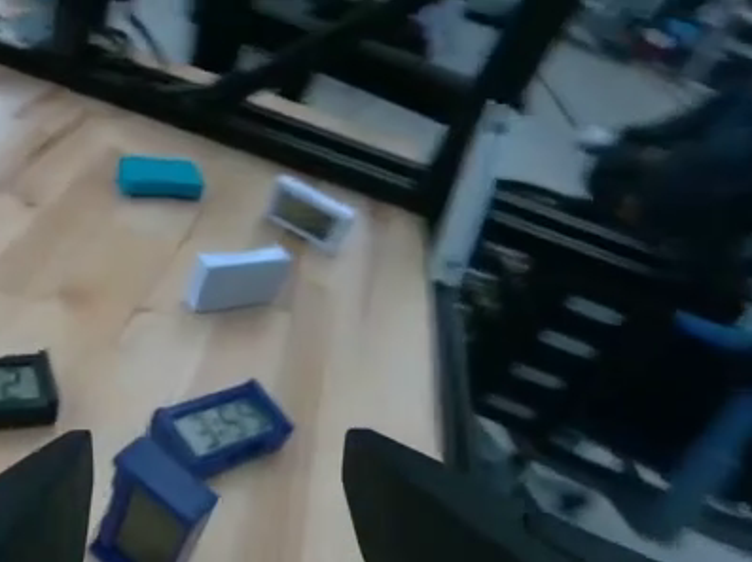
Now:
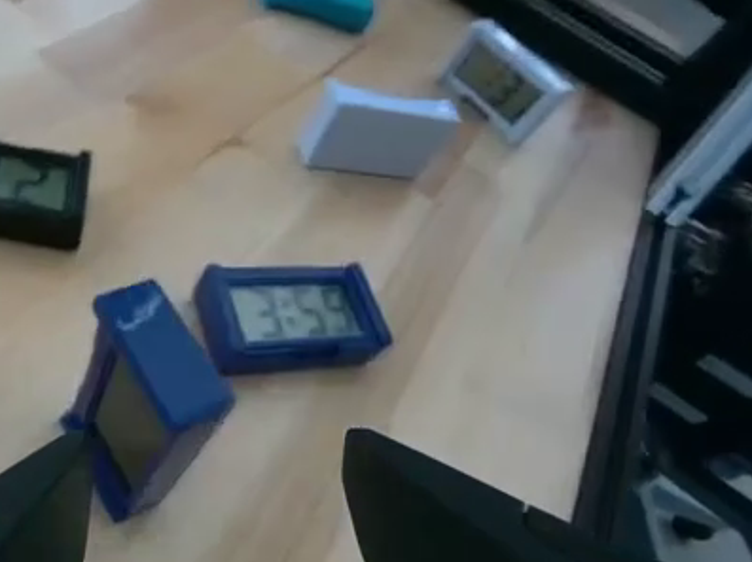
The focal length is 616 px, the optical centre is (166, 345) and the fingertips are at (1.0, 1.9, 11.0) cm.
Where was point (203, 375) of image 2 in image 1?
[194, 486]
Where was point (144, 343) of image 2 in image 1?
[148, 472]
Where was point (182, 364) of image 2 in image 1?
[180, 483]
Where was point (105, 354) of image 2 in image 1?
[122, 488]
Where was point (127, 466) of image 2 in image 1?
out of view
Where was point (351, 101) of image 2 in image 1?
[214, 264]
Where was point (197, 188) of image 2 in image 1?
[126, 351]
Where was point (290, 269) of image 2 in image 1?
[210, 395]
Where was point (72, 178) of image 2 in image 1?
[39, 371]
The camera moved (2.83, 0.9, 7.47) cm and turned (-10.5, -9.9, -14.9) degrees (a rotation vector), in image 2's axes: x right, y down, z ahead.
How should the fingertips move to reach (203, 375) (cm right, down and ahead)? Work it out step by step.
Same point in image 1: (194, 486)
Lens distortion: small
Corrected for the turn = (194, 486) rotated by (10.5, 9.9, 14.9) degrees = (277, 389)
Shift in x = 277 − 203 = 74 px
Pixels from centre = 277 − 166 = 111 px
Depth = (focal length × move right − pixels from centre × move ahead) ÷ shift = (616 × 2.83 − 111 × 7.47) ÷ 74 = (1743.28 − 829.17) ÷ 74 = 914.11 ÷ 74 = 12.4 cm
Right of the camera = (x − centre x) × depth ÷ focal length = (203 − 166) × 12.4 ÷ 616 = 0.7 cm
Down from the camera = (y − centre y) × depth ÷ focal length = (375 − 345) × 12.4 ÷ 616 = 0.6 cm
From the fingertips = (right, down, depth) − fingertips = (0.7, 0.6, 12.4) − (1.0, 1.9, 11.0) = (-0.3, -1.3, 1.4) cm
Between the fingers? no
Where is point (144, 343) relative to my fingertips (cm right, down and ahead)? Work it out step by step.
Same point in image 1: (148, 472)
Lens distortion: small
Corrected for the turn = (148, 472) rotated by (10.5, 9.9, 14.9) degrees = (236, 364)
Shift in x = 236 − 144 = 92 px
Pixels from centre = 236 − 166 = 70 px
Depth = (focal length × move right − pixels from centre × move ahead) ÷ shift = (616 × 2.83 − 70 × 7.47) ÷ 92 = (1743.28 − 522.9) ÷ 92 = 1220.38 ÷ 92 = 13.3 cm
Right of the camera = (x − centre x) × depth ÷ focal length = (144 − 166) × 13.3 ÷ 616 = -0.5 cm
Down from the camera = (y − centre y) × depth ÷ focal length = (343 − 345) × 13.3 ÷ 616 = 0.0 cm
From the fingertips = (right, down, depth) − fingertips = (-0.5, 0.0, 13.3) − (1.0, 1.9, 11.0) = (-1.5, -1.9, 2.3) cm
Between the fingers? no
